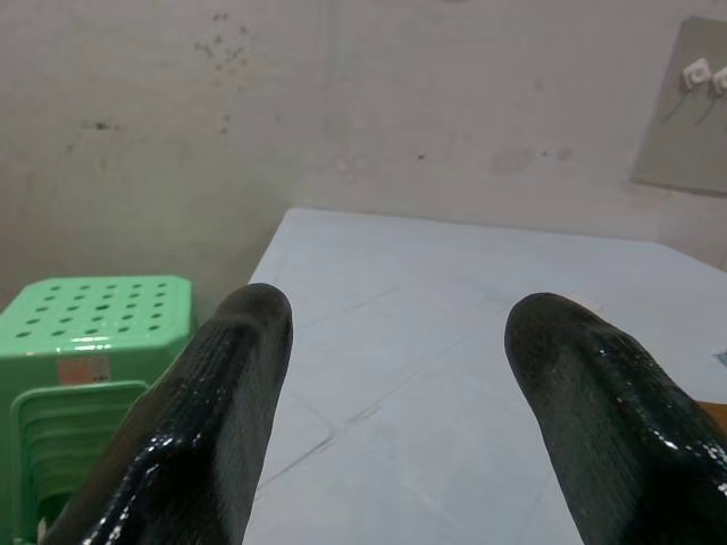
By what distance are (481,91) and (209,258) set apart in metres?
0.603

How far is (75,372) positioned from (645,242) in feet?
3.375

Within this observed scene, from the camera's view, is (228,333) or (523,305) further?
(523,305)

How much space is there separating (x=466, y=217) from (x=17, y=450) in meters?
0.794

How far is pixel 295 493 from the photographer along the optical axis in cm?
21.9

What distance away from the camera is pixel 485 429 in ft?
0.933

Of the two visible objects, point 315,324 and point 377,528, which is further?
point 315,324

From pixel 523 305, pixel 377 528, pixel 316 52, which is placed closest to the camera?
pixel 523 305

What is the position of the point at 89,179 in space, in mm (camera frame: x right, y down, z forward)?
(-524, -174, 840)

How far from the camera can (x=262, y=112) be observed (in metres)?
0.827

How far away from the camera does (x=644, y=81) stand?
850 mm

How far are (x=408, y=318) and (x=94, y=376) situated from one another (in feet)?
1.432

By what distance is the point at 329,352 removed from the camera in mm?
352

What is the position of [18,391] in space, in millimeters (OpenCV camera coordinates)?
(-442, 146, 566)

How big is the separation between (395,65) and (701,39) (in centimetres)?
56.1

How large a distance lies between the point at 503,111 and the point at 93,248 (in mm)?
820

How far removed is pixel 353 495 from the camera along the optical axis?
0.222m

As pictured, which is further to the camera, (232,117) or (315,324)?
(232,117)

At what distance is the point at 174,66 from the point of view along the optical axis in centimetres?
80.1

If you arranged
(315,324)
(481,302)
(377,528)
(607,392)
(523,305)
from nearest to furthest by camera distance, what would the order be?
1. (607,392)
2. (523,305)
3. (377,528)
4. (315,324)
5. (481,302)

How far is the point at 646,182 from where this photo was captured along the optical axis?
35.66 inches

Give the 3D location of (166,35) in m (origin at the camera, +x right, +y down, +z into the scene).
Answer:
(-0.360, -0.416, 0.791)

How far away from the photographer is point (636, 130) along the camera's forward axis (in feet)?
2.869
